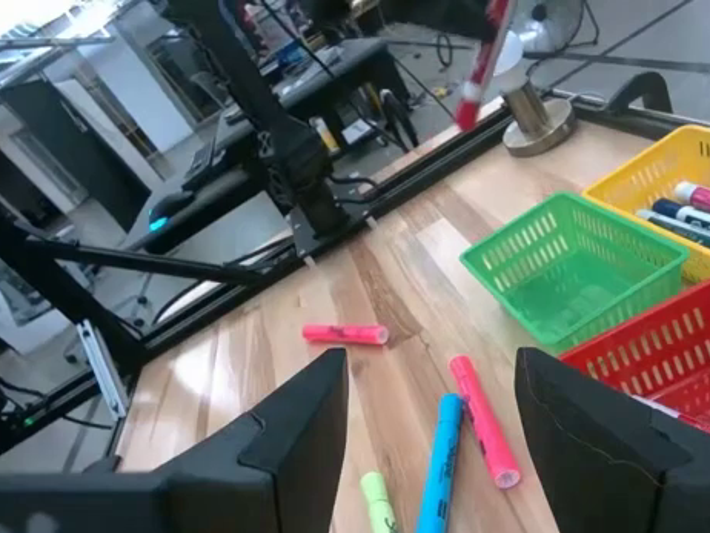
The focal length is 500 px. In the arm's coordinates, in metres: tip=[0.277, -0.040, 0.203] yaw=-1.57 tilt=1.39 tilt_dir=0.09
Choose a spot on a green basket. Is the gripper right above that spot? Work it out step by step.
Green basket: pixel (577, 269)
Where the gripper would land: below the image
Error right in the image ≈ 0.077 m
Error up in the image ≈ 0.297 m
Image right, in the arm's axes = (cos(yaw), sin(yaw)) = (cos(-1.57), sin(-1.57)) = (0.001, -1.000)
Image up, in the arm's axes = (-sin(yaw), cos(yaw)) = (1.000, 0.001)
Move = error right · image right + error up · image up = 0.077 · (0.001, -1.000) + 0.297 · (1.000, 0.001) = (0.297, -0.077) m
Target = tip + move = (0.277, -0.040) + (0.297, -0.077) = (0.574, -0.117) m
Distance to move = √(0.297² + (-0.077)²) = 0.307 m
Lined up (within 0.02 m)? 0.307 ≥ 0.02, so no
